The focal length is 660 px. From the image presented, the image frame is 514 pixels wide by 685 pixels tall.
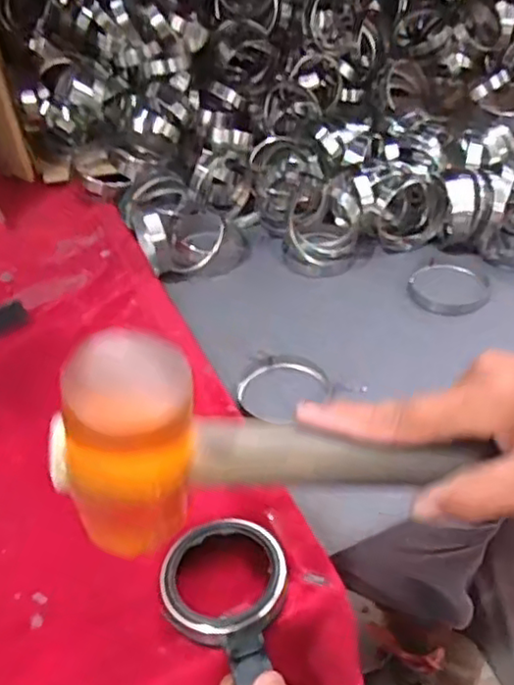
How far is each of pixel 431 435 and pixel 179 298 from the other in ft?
1.17

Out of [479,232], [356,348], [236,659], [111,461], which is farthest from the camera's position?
[479,232]

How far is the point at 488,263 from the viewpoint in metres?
0.62

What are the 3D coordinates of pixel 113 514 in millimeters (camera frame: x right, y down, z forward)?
(-64, 77, 292)

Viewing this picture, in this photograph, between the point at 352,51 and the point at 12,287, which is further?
the point at 352,51

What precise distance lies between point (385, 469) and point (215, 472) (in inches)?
3.10

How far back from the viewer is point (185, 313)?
0.59 m

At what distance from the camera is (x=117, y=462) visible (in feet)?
0.90

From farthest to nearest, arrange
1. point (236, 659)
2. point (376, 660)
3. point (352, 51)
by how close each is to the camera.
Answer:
point (352, 51) > point (376, 660) > point (236, 659)

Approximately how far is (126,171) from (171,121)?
79 mm

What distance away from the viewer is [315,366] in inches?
20.77

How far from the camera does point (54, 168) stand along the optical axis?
723 millimetres

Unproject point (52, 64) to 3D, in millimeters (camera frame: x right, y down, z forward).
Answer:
(-216, -294, 735)

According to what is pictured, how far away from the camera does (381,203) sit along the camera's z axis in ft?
2.03

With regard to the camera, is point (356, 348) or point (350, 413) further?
point (356, 348)

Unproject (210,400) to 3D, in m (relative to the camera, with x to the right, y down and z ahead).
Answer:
(-0.034, 0.044, 0.493)

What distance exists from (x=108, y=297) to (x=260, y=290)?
13.3 cm

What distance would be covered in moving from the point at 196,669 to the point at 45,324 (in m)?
0.31

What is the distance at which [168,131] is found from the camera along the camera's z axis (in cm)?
69.9

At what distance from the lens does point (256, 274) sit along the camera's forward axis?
0.62 m

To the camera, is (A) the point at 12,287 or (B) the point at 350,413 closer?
(B) the point at 350,413

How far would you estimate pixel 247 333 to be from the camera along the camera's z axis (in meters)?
0.57

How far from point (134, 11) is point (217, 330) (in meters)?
0.40
